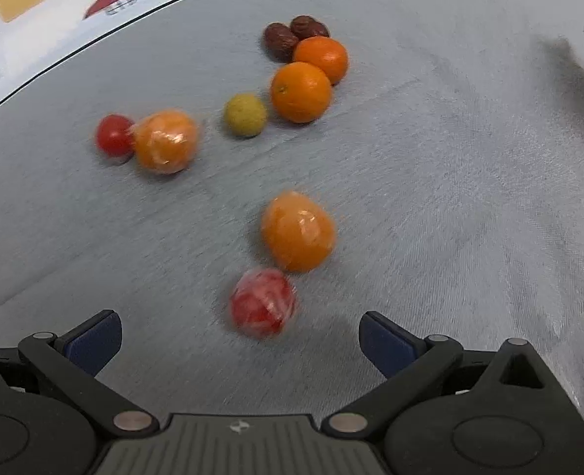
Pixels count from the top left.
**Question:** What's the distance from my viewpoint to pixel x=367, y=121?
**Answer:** 22.0cm

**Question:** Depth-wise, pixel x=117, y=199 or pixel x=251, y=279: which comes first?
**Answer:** Pixel x=251, y=279

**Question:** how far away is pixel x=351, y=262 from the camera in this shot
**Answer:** 18.6cm

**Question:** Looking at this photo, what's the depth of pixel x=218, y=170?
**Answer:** 21.2cm

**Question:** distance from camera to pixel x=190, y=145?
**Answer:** 19.8cm

